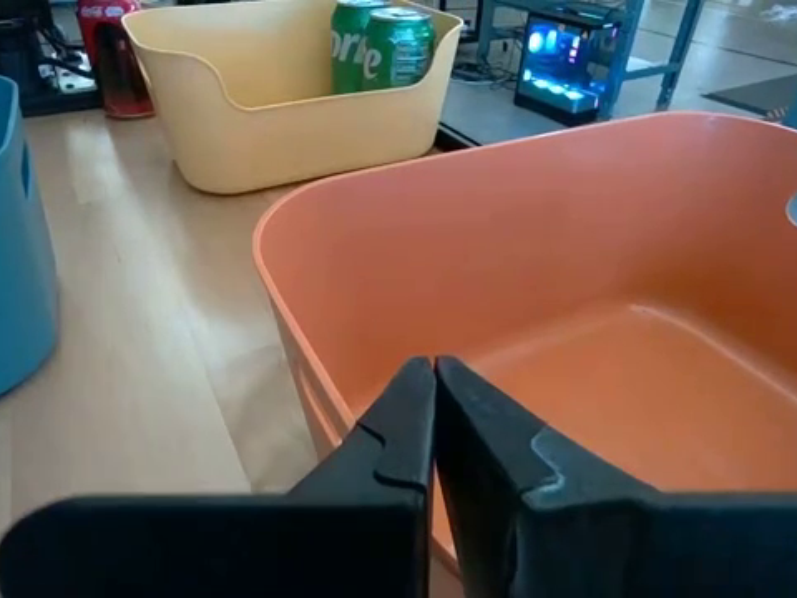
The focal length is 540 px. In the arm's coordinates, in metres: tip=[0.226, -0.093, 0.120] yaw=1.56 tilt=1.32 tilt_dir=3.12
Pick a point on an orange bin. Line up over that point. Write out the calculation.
Orange bin: at (650, 283)
Where the gripper would land: below the picture
Error right in the picture ≈ 0.157 m
Error up in the picture ≈ 0.196 m
Picture right, in the arm's axes = (cos(yaw), sin(yaw)) = (cos(1.56), sin(1.56)) = (0.011, 1.000)
Picture up, in the arm's axes = (-sin(yaw), cos(yaw)) = (-1.000, 0.011)
Move = error right * picture right + error up * picture up = 0.157 * (0.011, 1.000) + 0.196 * (-1.000, 0.011) = (-0.194, 0.159) m
Target = tip + move = (0.226, -0.093) + (-0.194, 0.159) = (0.032, 0.066) m
Distance to move = sqrt((-0.194)^2 + 0.159^2) = 0.251 m
Already lined up (within 0.02 m)? 0.251 >= 0.02, so no
